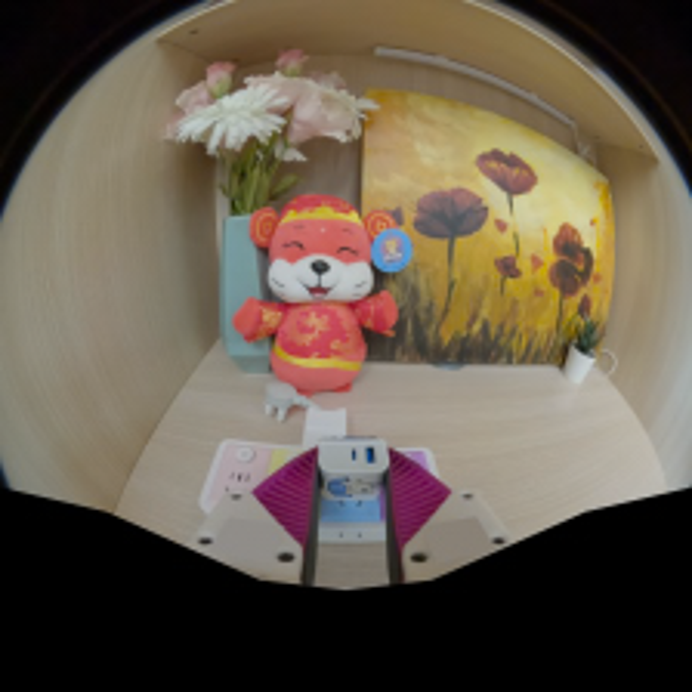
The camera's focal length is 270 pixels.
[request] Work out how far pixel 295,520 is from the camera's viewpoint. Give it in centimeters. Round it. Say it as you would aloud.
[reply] Eight centimetres
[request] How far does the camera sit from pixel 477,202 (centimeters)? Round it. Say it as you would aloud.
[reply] Twenty-nine centimetres
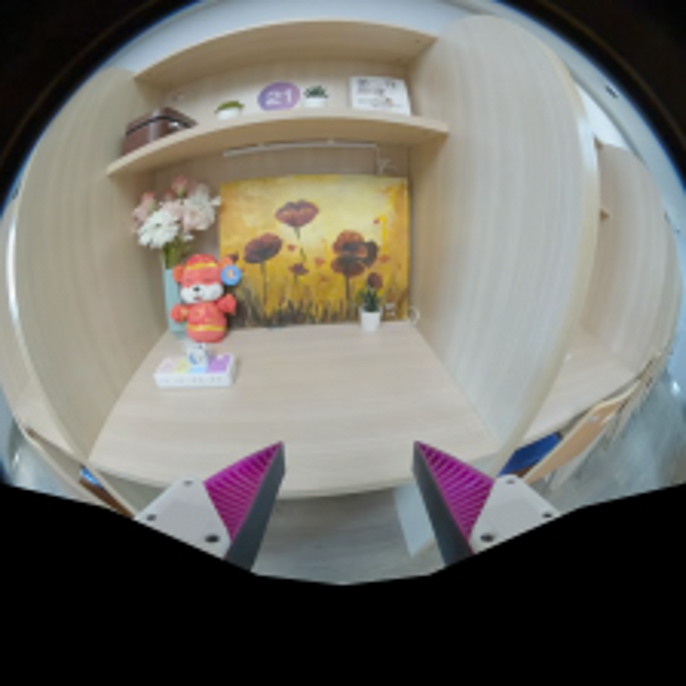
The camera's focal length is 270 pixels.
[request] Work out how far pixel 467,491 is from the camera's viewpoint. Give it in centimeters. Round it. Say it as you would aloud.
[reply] Nine centimetres
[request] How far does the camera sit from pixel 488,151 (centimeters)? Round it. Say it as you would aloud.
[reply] Thirty centimetres
